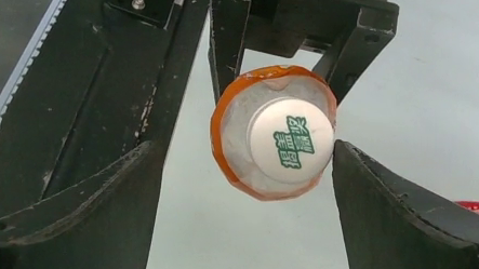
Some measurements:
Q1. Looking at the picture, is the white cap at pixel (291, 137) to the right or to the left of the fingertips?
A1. Right

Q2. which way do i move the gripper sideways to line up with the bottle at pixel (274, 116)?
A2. Right

